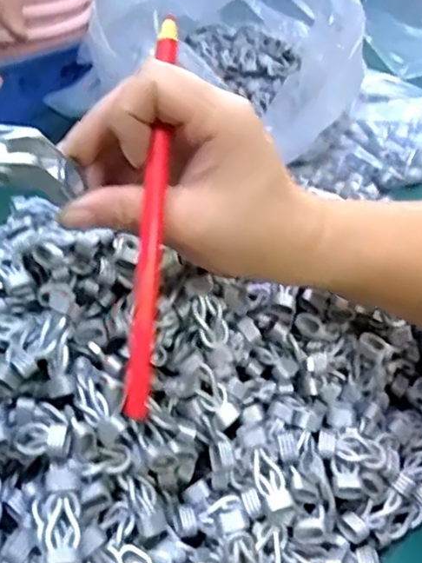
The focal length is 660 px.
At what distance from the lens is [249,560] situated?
29.5 cm

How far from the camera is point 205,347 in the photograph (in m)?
0.334

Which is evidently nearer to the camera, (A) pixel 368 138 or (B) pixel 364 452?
(B) pixel 364 452

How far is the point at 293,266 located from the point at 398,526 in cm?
15.8

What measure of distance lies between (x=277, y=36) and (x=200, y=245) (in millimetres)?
398

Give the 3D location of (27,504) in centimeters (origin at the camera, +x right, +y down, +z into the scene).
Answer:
(-8.4, 10.2, 30.1)

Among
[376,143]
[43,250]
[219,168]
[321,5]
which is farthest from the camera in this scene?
[376,143]

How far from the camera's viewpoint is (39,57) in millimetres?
672

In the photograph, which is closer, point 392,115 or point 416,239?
point 416,239

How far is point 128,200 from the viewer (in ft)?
0.916

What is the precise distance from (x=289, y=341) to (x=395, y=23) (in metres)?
0.606

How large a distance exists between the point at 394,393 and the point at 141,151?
221 millimetres

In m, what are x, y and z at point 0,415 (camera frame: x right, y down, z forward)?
(-0.101, 0.065, 0.317)

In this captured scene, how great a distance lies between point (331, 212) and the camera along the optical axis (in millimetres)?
292

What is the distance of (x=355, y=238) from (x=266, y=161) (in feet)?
0.176

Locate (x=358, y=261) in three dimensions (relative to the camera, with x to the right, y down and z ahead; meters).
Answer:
(0.066, -0.009, 0.296)

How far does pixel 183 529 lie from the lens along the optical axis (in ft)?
1.040

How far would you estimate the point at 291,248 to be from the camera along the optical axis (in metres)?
0.289

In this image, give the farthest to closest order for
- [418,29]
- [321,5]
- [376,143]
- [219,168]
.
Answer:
[418,29]
[376,143]
[321,5]
[219,168]

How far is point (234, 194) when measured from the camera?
0.895 ft

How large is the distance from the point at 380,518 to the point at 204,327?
13.3cm

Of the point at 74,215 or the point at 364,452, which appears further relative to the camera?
the point at 364,452

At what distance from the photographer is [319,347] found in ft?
1.202
